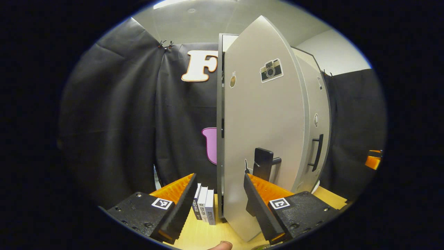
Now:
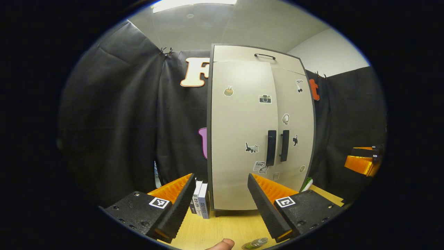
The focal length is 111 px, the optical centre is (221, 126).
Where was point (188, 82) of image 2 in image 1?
[190, 76]
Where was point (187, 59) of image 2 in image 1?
[189, 52]
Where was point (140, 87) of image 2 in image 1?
[136, 82]
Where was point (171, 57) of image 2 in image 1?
[172, 50]
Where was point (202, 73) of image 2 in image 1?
[205, 67]
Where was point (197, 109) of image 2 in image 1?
[200, 107]
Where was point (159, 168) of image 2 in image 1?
[159, 172]
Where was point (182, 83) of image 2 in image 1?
[183, 78]
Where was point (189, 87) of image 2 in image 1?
[192, 82]
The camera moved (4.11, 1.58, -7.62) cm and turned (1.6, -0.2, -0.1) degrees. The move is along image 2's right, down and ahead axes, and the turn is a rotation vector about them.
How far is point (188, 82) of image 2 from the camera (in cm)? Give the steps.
Same point in image 1: (190, 76)
Lens distortion: too large to triangulate
Estimated depth ≈ 71.1 cm
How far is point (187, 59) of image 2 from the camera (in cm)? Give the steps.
Same point in image 1: (189, 52)
Lens distortion: too large to triangulate
Estimated depth ≈ 69.9 cm
